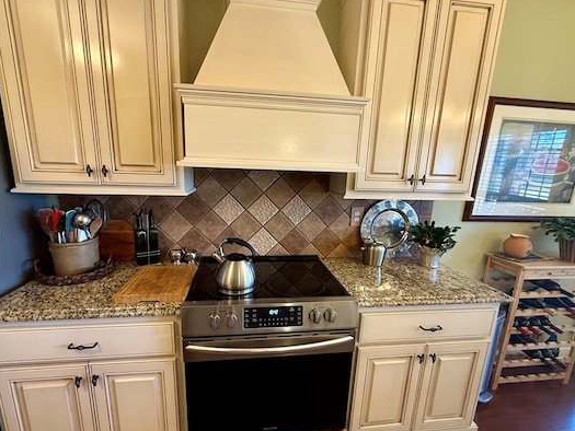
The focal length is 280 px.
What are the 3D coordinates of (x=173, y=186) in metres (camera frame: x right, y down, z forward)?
(-0.60, -0.15, 1.44)

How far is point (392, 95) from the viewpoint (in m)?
1.54

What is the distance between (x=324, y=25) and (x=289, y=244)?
55.1 inches

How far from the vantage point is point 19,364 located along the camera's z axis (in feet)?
3.59

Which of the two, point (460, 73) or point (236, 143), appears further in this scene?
point (460, 73)

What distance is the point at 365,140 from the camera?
1.54 m

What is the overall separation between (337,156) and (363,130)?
0.71 ft

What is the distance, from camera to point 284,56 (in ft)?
4.60

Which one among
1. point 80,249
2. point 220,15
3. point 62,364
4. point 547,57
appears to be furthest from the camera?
point 547,57

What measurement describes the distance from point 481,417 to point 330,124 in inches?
84.5

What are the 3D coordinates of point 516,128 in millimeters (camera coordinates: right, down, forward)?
(1625, -612, 2073)

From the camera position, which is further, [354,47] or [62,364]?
[354,47]

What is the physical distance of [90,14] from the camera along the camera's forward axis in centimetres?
125

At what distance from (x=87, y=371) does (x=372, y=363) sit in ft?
4.44

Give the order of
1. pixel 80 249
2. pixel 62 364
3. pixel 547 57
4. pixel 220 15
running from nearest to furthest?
1. pixel 62 364
2. pixel 80 249
3. pixel 220 15
4. pixel 547 57

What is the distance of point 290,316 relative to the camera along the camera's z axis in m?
1.22

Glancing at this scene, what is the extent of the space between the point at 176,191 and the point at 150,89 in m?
0.50

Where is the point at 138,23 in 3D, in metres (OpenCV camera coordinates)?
(-0.68, -0.87, 1.29)

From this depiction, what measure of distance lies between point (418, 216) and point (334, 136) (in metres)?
1.03

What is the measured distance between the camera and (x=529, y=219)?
7.29 feet

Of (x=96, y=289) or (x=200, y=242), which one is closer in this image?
(x=96, y=289)

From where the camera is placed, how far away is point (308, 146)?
1.40 metres

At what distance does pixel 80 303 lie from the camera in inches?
44.8
